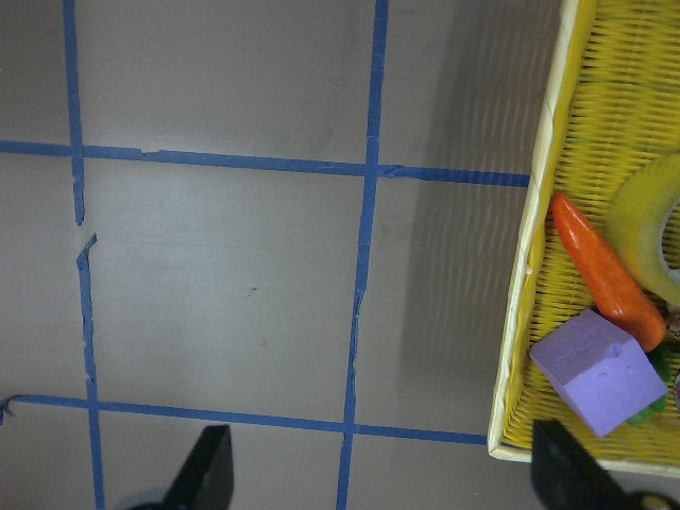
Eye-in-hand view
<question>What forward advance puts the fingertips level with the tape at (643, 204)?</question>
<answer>roughly 20.0 cm</answer>
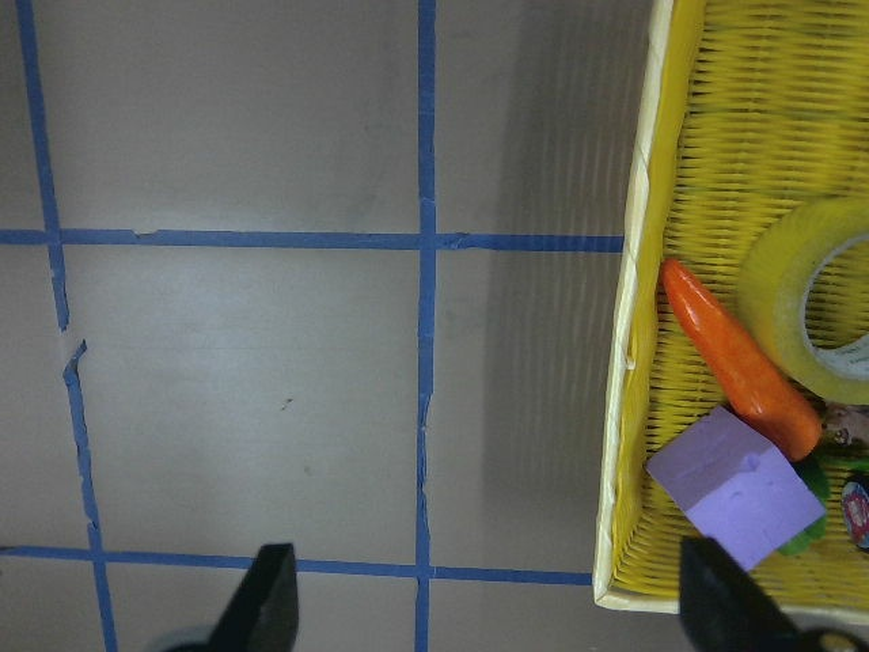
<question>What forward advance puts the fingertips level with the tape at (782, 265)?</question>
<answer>roughly 18.8 cm</answer>
